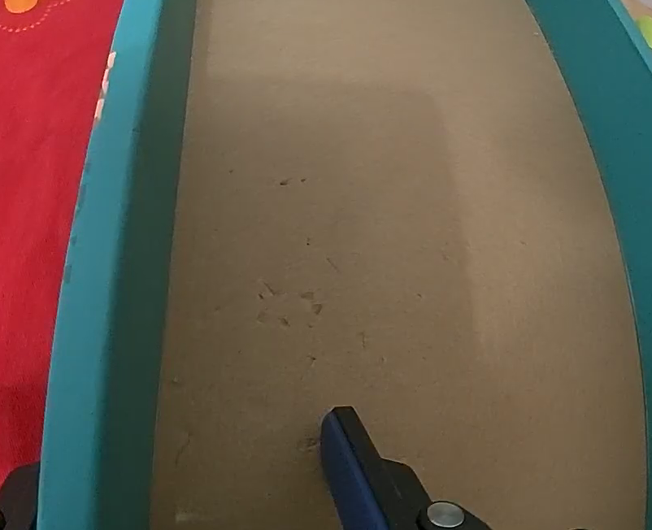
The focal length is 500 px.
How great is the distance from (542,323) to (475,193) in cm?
5.0

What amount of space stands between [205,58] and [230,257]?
8.1cm

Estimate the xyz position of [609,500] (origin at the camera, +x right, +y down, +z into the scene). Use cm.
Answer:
(10.6, 7.9, 14.2)

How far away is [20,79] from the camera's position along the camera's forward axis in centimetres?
16.2

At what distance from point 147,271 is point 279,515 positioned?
7.2 centimetres

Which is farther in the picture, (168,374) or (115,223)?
(168,374)

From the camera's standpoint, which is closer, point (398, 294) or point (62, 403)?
point (62, 403)

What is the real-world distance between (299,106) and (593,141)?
13.3cm

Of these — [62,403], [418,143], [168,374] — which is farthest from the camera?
[418,143]

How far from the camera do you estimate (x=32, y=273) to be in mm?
136

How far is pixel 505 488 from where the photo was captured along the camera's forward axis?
0.137 m

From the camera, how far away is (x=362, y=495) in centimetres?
9.2

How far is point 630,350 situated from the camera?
0.544ft

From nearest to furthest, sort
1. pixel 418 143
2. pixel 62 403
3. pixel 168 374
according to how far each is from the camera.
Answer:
pixel 62 403
pixel 168 374
pixel 418 143

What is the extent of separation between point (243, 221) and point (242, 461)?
2.73 inches

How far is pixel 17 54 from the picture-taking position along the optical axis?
0.167m

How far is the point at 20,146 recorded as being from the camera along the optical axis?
0.495 ft

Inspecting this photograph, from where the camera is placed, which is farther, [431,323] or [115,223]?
[431,323]

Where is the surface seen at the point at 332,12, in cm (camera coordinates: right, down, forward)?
(0.7, -10.7, 19.4)

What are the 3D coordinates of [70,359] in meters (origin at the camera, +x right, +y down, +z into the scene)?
(-0.042, 0.016, 0.073)

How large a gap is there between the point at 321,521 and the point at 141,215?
0.091m

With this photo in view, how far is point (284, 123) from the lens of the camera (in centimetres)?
16.5

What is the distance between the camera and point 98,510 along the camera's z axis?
68 millimetres
